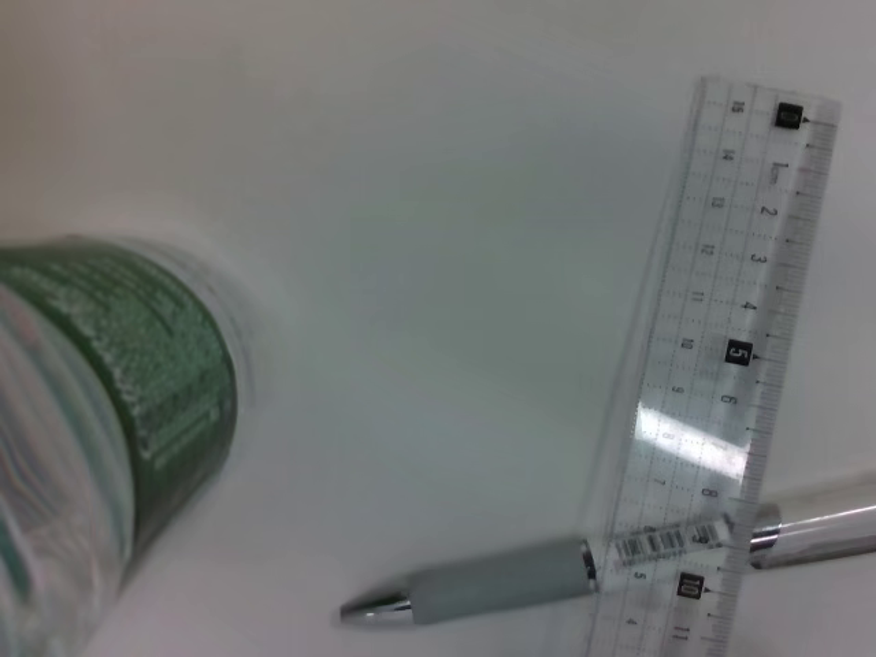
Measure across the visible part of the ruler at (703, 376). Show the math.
Physical size ~ 3.0 cm
Opposite edges: (642, 364), (780, 392)
Size in the image = sqrt((780 - 642)**2 + (392 - 364)**2) = 141 px
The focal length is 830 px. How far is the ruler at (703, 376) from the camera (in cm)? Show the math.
Distance = focal length * physical size / size in the image = 830 * 3.0 / 141 = 17.7 cm
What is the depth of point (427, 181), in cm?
17.5
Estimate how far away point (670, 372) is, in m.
0.180
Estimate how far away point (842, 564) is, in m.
0.184
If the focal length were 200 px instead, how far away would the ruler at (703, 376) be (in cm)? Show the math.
Distance = focal length * physical size / size in the image = 200 * 3.0 / 141 = 4.3 cm
